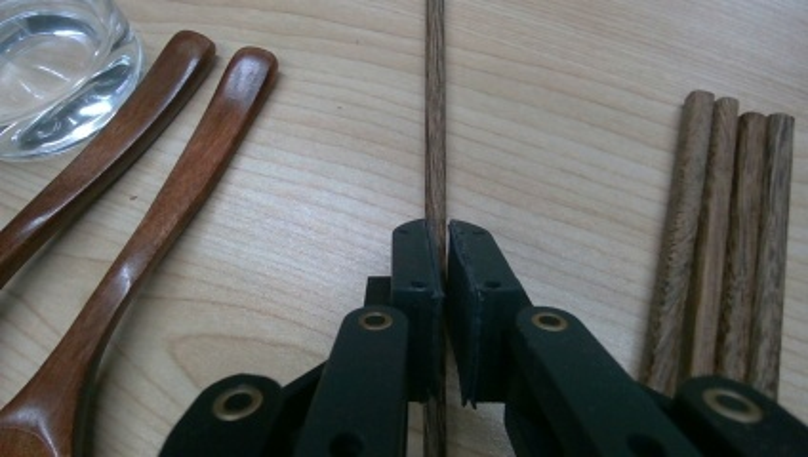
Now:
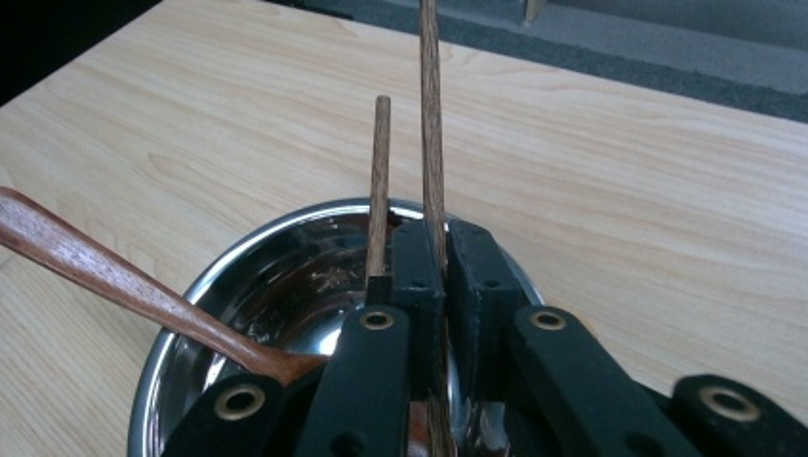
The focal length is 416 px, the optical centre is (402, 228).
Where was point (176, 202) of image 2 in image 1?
out of view
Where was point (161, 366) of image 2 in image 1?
out of view
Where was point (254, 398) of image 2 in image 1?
on the gripper
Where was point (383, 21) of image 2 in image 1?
out of view
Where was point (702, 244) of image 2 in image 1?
out of view
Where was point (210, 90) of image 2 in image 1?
out of view
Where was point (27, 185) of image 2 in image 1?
out of view
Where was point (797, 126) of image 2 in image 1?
out of view
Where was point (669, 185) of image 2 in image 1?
out of view
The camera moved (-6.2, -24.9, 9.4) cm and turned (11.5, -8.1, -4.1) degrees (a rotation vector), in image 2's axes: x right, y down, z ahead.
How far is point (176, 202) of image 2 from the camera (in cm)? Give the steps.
Same point in image 1: out of view, so can't triangulate
Depth ≈ 24.5 cm
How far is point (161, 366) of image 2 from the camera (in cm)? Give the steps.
Same point in image 1: out of view, so can't triangulate
Depth ≈ 13.6 cm
